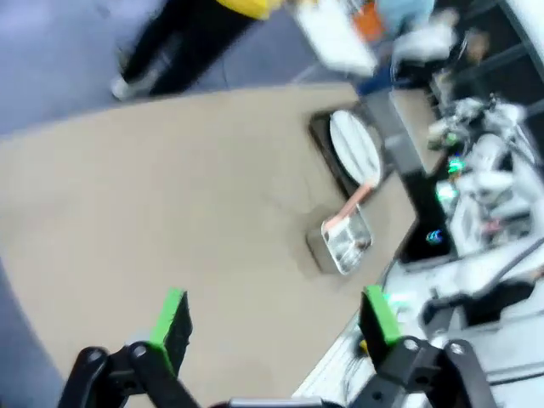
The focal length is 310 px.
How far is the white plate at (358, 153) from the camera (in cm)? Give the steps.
Physical size ≈ 24.6 cm
Edges: (336, 111), (372, 182)
Size in the image = sqrt((372 - 336)^2 + (182 - 111)^2) = 80 px
Distance = focal length * physical size / size in the image = 310 * 24.6 / 80 = 95.3 cm
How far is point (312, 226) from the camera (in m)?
0.691
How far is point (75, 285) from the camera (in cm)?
34.2
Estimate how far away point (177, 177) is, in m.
0.499
